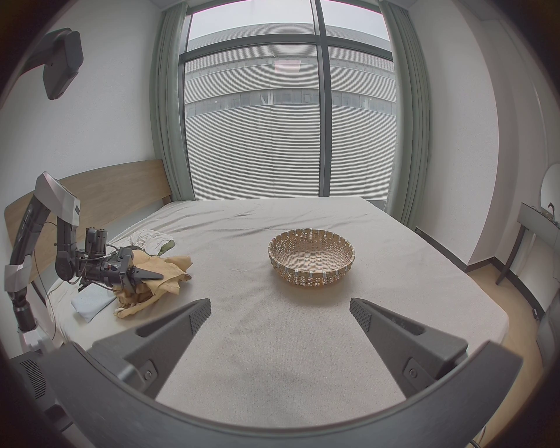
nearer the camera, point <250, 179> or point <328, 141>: Point <328, 141>.
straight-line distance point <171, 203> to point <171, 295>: 1.3 m.
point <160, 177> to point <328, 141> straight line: 1.7 m.
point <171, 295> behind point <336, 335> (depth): 0.1 m.
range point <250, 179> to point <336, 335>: 1.4 m.
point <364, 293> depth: 0.4 m.
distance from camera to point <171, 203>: 1.3 m.
